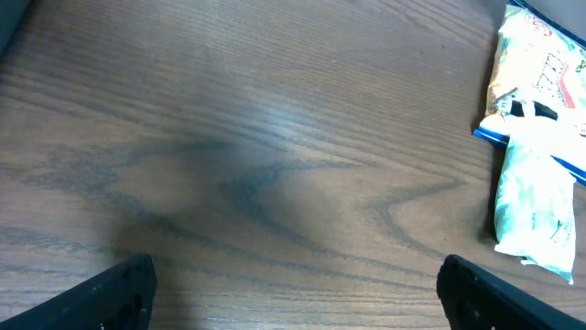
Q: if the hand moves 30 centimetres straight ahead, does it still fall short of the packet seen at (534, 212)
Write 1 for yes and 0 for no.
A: 0
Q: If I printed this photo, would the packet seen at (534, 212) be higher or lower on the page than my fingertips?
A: Higher.
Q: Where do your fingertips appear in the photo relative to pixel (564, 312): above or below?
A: Above.
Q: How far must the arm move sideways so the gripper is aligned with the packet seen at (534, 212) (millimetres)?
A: Right: 209 millimetres.
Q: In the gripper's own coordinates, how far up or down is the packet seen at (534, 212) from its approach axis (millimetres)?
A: Down: 77 millimetres.
